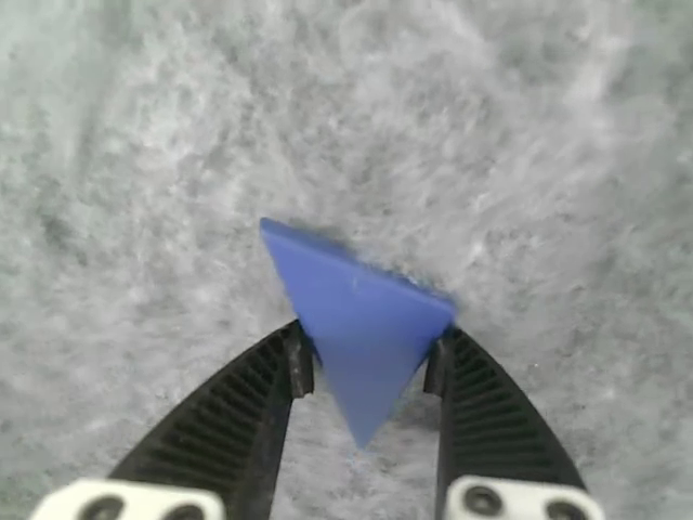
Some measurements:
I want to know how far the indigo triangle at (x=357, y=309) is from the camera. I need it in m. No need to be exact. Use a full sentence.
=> In this image, the depth of the indigo triangle at (x=357, y=309) is roughly 0.11 m.
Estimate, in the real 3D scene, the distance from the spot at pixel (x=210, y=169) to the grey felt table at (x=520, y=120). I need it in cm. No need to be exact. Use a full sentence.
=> The estimated distance from the grey felt table at (x=520, y=120) to the spot at pixel (x=210, y=169) is 6 cm.
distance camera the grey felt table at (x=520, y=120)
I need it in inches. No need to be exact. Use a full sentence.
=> Measured from the camera, the grey felt table at (x=520, y=120) is 4 in away.
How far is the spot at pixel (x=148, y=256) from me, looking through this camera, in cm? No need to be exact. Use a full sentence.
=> The distance from the camera to the spot at pixel (x=148, y=256) is 11 cm.
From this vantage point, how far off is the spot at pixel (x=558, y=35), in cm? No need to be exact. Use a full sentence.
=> The estimated depth of the spot at pixel (x=558, y=35) from the camera is 9 cm.
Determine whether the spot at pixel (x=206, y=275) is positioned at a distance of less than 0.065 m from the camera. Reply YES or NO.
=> NO
